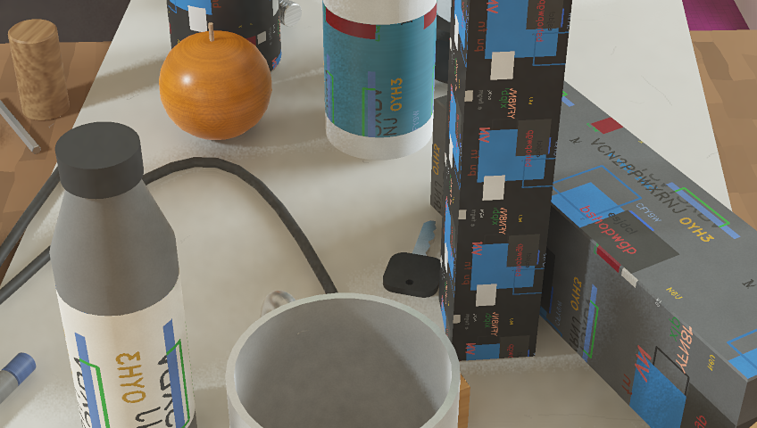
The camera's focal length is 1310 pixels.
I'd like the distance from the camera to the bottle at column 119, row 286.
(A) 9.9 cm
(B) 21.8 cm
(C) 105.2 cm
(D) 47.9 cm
D

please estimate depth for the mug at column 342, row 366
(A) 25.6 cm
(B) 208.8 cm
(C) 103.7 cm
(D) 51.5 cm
D

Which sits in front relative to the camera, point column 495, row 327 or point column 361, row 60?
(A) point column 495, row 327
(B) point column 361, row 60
A

